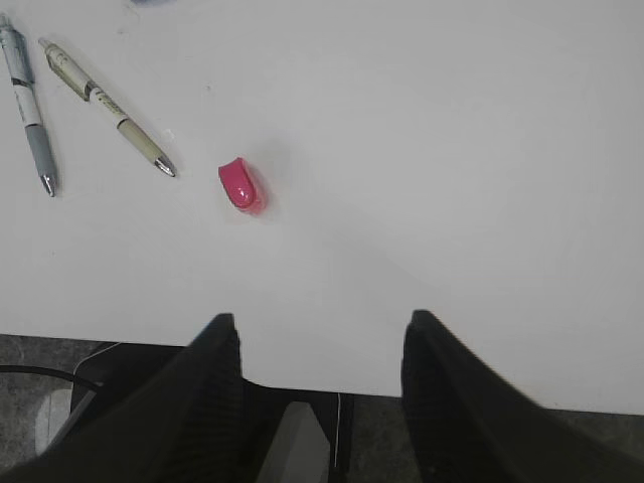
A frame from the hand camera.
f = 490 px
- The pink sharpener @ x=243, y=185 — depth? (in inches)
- In camera coordinates, the pink sharpener @ x=243, y=185 has a depth of 13.0 inches.
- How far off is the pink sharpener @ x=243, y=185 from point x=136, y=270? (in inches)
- The distance of point x=136, y=270 from the pink sharpener @ x=243, y=185 is about 4.4 inches.
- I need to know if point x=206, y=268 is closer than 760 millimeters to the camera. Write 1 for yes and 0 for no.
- 1
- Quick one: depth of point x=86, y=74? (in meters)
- The distance from the camera to point x=86, y=74 is 0.377 meters.
